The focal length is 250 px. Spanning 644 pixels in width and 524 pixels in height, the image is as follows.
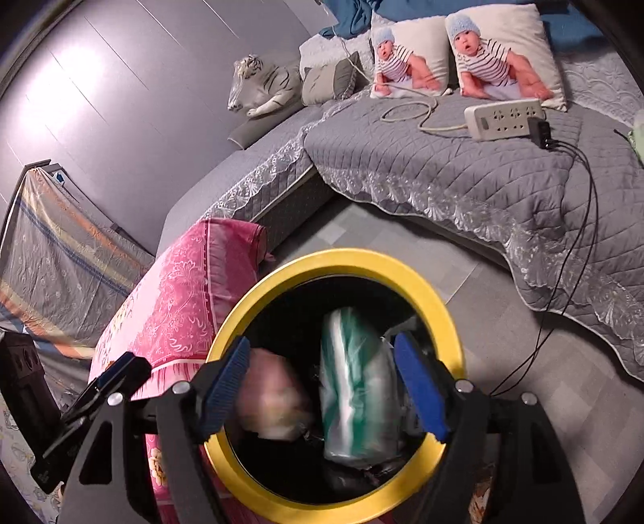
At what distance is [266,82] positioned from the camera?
1.352 m

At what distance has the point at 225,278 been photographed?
45.5 cm

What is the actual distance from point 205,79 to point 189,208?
3.647ft

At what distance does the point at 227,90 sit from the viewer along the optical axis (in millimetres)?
1416

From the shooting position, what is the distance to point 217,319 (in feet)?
1.179

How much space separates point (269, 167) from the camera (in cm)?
99.4

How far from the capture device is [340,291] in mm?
275

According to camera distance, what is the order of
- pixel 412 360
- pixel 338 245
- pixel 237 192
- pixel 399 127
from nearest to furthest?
pixel 412 360 → pixel 399 127 → pixel 237 192 → pixel 338 245

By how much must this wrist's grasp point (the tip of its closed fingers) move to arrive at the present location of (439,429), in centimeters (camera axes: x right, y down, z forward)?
(3.8, 1.5, -6.6)

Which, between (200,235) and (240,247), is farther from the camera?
(240,247)

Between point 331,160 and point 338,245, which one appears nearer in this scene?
point 331,160

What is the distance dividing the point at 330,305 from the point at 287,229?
3.155ft

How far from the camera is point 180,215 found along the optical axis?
127.4 cm

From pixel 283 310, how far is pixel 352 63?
139.8cm

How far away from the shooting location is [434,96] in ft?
2.083

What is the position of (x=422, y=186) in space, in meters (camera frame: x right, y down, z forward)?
(0.247, -0.216, 0.553)

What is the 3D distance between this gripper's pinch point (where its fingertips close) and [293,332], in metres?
0.194

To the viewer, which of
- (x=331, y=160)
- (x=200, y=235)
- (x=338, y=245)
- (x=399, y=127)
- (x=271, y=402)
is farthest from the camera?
(x=338, y=245)

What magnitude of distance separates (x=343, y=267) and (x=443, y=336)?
0.126m

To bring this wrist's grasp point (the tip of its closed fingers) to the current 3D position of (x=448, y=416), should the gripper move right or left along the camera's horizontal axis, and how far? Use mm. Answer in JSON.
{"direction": "right", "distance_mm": 41}

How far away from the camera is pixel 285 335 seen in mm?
314

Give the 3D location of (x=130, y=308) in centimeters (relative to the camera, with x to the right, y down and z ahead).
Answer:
(-49.2, 8.8, 49.0)

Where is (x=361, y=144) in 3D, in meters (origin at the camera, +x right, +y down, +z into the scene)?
(0.116, -0.387, 0.662)

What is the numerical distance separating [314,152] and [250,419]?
964mm

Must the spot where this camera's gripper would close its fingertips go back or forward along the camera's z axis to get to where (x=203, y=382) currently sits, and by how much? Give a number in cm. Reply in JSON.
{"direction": "back", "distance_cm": 4.9}

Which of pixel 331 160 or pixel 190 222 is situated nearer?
pixel 331 160

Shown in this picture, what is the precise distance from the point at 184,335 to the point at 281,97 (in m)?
1.730
